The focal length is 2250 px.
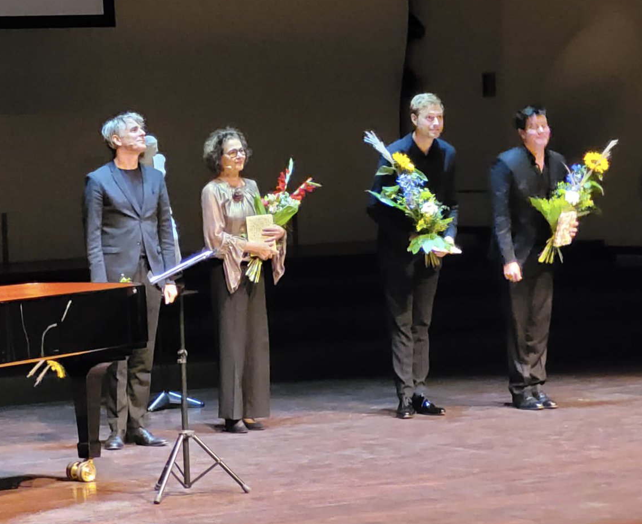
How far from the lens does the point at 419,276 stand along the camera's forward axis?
11.7 meters

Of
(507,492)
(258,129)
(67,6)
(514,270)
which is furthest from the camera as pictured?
(258,129)

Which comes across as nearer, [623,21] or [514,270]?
[514,270]

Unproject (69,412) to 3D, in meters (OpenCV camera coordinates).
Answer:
(-1.40, 0.84, 12.58)

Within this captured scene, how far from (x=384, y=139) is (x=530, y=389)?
30.8 ft

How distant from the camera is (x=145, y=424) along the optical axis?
10937 millimetres

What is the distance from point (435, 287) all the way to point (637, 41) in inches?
271

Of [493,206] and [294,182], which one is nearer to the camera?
[493,206]

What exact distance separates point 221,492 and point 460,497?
97 centimetres

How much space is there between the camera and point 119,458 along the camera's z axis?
33.5ft

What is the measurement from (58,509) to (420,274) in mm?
3514

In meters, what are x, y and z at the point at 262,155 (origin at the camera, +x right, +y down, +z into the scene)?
(-0.53, -0.97, 20.47)

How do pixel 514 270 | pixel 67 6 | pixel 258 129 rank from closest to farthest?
pixel 514 270
pixel 67 6
pixel 258 129

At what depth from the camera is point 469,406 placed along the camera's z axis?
12.1 m

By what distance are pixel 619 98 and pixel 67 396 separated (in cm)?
680

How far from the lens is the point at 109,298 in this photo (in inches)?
347

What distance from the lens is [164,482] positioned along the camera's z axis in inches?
341

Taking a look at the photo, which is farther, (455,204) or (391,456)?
(455,204)

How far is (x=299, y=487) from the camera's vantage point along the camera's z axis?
29.7ft

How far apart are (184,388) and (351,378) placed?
18.2ft

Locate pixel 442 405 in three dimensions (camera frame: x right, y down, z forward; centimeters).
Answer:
(66, 78, 1227)

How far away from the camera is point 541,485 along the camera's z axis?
892cm

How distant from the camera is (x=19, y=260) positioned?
18949 mm
